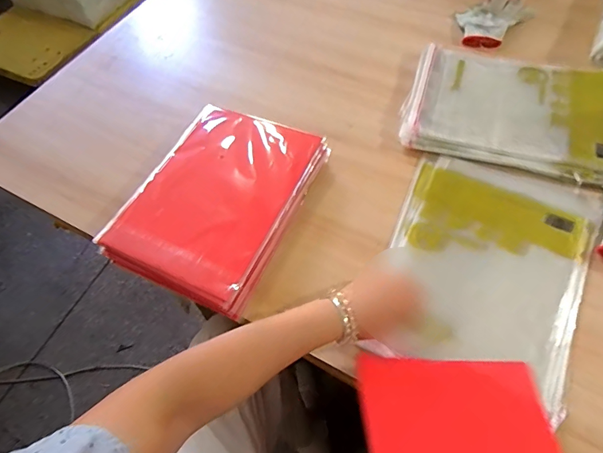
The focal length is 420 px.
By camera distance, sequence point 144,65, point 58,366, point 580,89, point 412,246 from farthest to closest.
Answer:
point 58,366 → point 144,65 → point 580,89 → point 412,246

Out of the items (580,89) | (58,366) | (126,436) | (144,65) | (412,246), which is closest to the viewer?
(126,436)

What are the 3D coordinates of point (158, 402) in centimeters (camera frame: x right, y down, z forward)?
(-12.5, 15.3, 36.4)

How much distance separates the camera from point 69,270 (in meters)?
1.395

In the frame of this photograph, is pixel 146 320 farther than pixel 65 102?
Yes

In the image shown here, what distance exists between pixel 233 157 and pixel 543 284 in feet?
1.508

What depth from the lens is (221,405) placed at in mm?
402

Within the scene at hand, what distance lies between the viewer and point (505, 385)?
0.486 meters

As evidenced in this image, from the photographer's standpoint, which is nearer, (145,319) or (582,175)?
(582,175)

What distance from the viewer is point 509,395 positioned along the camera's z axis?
0.480m

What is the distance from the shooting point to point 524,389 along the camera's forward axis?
482 mm

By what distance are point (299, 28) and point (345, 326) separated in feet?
2.111

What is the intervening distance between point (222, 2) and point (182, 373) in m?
0.791

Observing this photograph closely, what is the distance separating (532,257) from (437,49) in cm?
42.9

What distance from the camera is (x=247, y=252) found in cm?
55.1

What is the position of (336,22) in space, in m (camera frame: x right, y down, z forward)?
(0.071, -0.421, 0.875)

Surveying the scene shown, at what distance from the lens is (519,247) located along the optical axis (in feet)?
1.917

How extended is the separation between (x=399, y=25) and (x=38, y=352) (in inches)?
53.46

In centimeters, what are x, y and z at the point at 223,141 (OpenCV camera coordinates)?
(-12.2, -13.2, 65.0)

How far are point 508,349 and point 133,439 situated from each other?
431mm

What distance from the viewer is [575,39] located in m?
0.814

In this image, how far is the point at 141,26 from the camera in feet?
2.836
